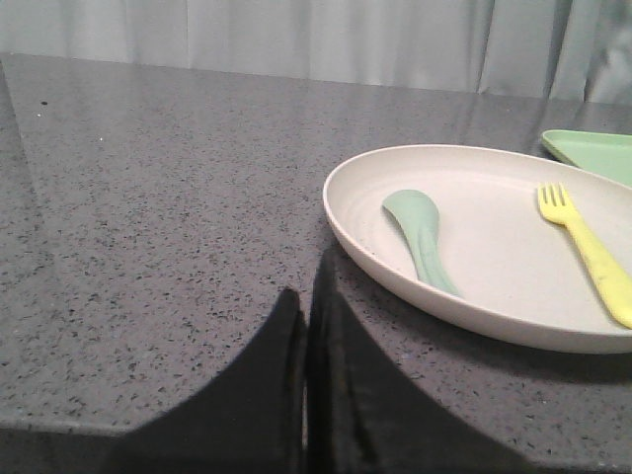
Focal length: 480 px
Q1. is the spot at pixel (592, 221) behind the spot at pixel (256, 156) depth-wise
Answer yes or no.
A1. no

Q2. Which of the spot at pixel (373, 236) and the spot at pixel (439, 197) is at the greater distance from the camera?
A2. Looks like the spot at pixel (439, 197).

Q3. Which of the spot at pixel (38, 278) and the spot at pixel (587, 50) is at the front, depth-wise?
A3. Should be the spot at pixel (38, 278).

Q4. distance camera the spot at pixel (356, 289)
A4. 26.4 cm.

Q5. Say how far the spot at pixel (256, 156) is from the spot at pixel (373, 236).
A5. Around 17.0 cm, point to point.

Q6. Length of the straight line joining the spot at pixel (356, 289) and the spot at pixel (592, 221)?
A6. Around 19.5 cm, point to point.

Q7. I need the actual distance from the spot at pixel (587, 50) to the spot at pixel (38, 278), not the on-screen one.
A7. 77.4 cm or so.

